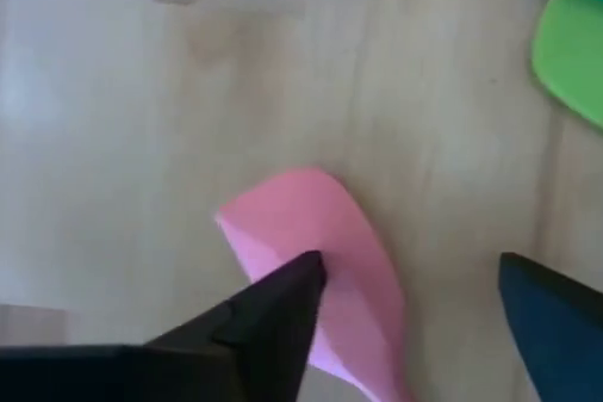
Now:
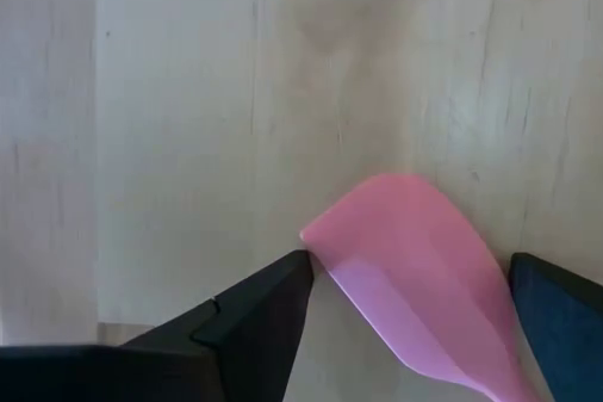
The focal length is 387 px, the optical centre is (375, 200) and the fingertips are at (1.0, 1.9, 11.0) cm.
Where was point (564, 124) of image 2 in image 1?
[433, 130]
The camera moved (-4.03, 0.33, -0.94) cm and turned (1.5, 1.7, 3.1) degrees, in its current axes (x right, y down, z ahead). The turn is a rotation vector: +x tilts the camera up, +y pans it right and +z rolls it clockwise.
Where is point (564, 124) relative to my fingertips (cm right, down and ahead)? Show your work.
Same point in image 1: (433, 130)
Lens distortion: small
Corrected for the turn = (433, 130) rotated by (-1.5, -1.7, -3.1) degrees = (418, 138)
Shift in x = 418 - 564 = -146 px
Pixels from centre = 418 - 375 = 43 px
Depth = (focal length * move right - pixels from centre * move ahead) / shift = (387 * (-4.03) - 43 * (-0.94)) / (-146) = (-1559.61 - (-40.42)) / (-146) = -1519.19 / (-146) = 10.4 cm
Right of the camera = (x - centre x) * depth / focal length = (564 - 375) * 10.4 / 387 = 5.1 cm
Down from the camera = (y - centre y) * depth / focal length = (124 - 200) * 10.4 / 387 = -2.0 cm
Offset = (right, down, depth) - fingertips = (5.1, -2.0, 10.4) - (1.0, 1.9, 11.0) = (4.1, -3.9, -0.6) cm
Would the fingertips close on that exact spot? no
